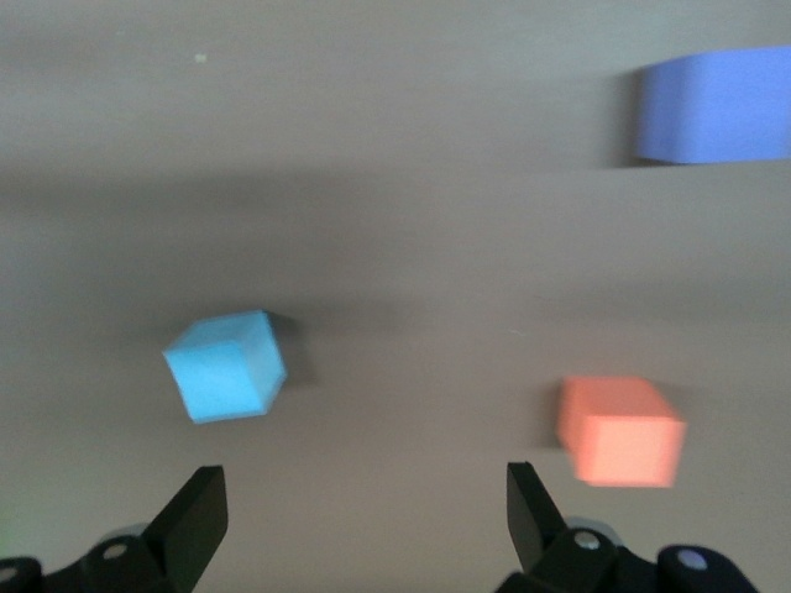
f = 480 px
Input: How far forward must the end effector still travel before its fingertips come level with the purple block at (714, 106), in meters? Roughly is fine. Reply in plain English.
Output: Along the tool axis, the purple block at (714, 106) sits beyond the tool tip by 0.12 m.
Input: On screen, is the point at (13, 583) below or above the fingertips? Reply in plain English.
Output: The point at (13, 583) appears below the fingertips in the image.
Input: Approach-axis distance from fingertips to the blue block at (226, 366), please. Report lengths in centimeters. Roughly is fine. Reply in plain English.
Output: The approach-axis offset between the TCP and the blue block at (226, 366) is 18 cm.
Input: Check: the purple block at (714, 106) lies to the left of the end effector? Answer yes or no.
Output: no
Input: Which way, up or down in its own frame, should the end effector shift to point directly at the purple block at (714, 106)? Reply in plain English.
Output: To aim directly at the purple block at (714, 106), the end effector must shift, in its own frame, up.
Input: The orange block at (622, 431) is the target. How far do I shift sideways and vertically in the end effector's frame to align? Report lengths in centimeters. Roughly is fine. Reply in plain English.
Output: To center the orange block at (622, 431) on the tool axis, the gripper moves 18 cm to the right and 6 cm down.
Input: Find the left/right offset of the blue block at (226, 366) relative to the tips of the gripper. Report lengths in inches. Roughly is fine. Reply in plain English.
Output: Compared with the fingertips, the blue block at (226, 366) sits off to the side by 4 in to the left.
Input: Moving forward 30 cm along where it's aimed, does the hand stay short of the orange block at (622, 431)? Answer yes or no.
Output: no
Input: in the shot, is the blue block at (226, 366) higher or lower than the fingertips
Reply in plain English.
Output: In the shot, the blue block at (226, 366) appears higher than the fingertips.
